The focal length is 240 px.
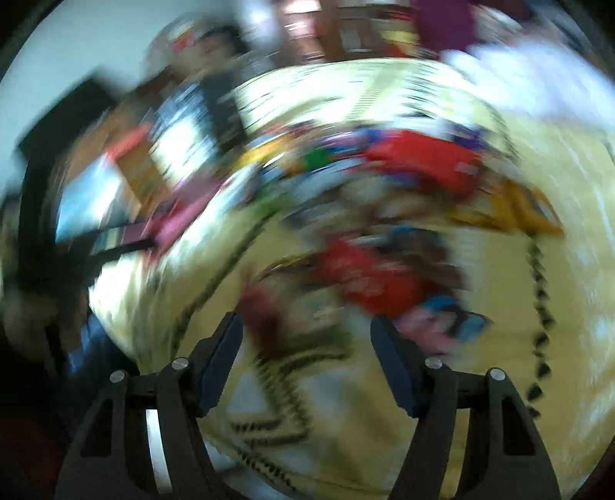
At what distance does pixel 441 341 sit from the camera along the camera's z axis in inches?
6.17

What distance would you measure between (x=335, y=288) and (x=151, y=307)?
0.230 metres

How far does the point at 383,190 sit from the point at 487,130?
0.349m

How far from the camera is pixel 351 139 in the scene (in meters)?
0.253

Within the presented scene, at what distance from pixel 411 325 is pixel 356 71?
962mm

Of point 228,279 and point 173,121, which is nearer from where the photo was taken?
point 228,279

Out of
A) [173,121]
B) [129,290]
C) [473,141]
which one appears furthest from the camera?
[173,121]

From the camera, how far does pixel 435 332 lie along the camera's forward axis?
0.534 feet

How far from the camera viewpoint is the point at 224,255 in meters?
0.275

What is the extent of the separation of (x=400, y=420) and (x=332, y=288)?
0.128 metres

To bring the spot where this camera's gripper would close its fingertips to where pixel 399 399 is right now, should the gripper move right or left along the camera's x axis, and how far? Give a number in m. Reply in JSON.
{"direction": "right", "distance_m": 0.032}

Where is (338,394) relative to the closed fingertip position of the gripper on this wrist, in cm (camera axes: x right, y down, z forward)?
(2.2, 6.4, 1.9)

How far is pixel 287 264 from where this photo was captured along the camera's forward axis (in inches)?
9.57

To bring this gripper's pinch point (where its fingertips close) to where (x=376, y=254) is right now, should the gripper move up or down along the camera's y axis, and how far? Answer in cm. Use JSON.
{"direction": "up", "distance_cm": 3.7}

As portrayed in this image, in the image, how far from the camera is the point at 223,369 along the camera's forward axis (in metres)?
0.081

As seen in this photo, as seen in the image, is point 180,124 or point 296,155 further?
point 180,124

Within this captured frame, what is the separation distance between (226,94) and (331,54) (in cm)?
189.9

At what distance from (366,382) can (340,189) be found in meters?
0.198

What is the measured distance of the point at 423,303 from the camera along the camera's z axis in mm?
180

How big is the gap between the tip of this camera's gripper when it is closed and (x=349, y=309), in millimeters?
75

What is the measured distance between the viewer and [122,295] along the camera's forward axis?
10.83 inches

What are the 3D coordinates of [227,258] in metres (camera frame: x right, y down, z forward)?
(-0.095, 0.003, 0.272)

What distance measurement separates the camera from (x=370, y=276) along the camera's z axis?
20.8 centimetres

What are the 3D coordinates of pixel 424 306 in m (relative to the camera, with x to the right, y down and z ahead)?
(0.099, 0.043, 0.179)

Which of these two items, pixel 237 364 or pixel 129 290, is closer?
pixel 237 364

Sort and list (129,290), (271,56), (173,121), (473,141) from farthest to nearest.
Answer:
(271,56) → (173,121) → (129,290) → (473,141)

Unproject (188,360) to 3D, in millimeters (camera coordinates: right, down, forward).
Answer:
(-43, 38, 72)
